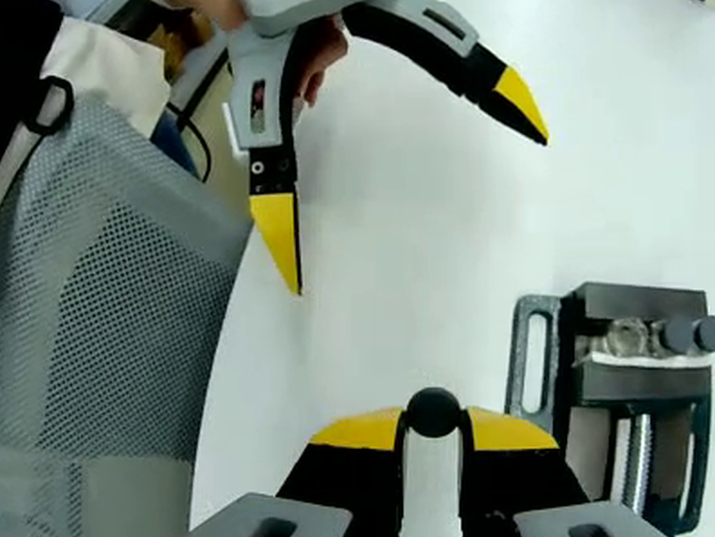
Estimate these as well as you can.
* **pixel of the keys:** not in this picture
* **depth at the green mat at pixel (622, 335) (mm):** no green mat in this image
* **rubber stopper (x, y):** (434, 411)
